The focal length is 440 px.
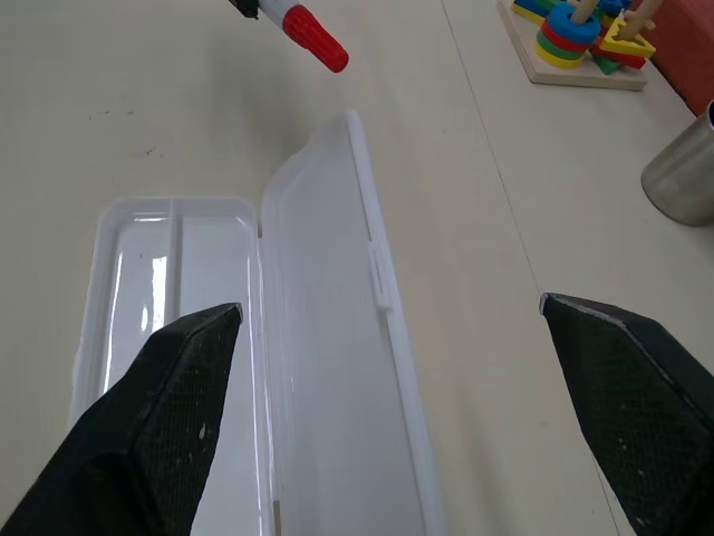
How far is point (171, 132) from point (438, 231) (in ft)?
0.709

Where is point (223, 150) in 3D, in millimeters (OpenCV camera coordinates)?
(-96, -89, 329)

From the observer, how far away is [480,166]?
0.387m

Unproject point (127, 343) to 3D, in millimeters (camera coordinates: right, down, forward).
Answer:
(-125, 42, 244)

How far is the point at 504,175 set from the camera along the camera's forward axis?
38.9 centimetres

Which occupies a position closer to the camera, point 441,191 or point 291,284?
point 291,284

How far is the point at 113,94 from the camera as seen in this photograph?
0.335m

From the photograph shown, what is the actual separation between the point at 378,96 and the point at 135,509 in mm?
391

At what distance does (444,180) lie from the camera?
1.208 ft

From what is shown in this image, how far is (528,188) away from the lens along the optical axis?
389 millimetres

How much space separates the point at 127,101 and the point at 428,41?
302 mm

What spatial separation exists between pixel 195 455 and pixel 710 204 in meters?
0.483

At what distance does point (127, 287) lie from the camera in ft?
0.852

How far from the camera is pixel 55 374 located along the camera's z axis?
23.1 cm

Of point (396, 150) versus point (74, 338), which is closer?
point (74, 338)

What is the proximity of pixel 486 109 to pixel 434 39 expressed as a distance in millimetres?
104

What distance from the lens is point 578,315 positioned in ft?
0.283

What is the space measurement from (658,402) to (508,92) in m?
0.449

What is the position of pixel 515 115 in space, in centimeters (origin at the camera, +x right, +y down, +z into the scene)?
(16.3, -15.2, 43.3)

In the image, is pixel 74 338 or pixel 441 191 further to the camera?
pixel 441 191

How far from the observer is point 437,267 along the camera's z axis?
324 mm
